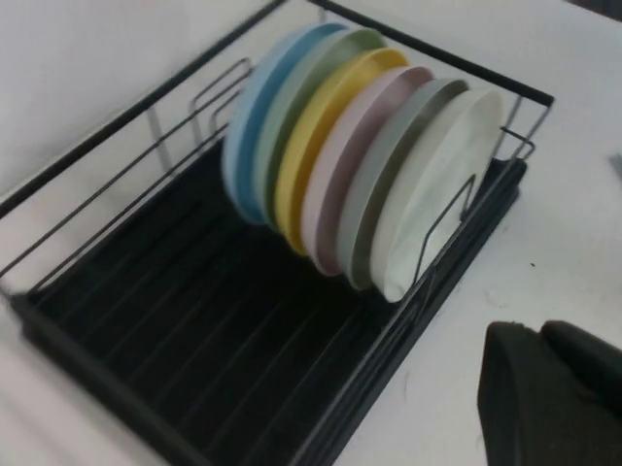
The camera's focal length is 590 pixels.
farther target (the spot at <302, 263>, the spot at <607, 411>): the spot at <302, 263>
farther target (the spot at <539, 394>, the spot at <293, 337>): the spot at <293, 337>
camera range to the spot at <602, 370>: 9.4 cm
sensor-to-spot at <579, 368> distance: 9.8 cm
the spot at <521, 368> depth: 9.3 cm
distance between the spot at <607, 411> and the spot at <293, 337>: 40.5 cm
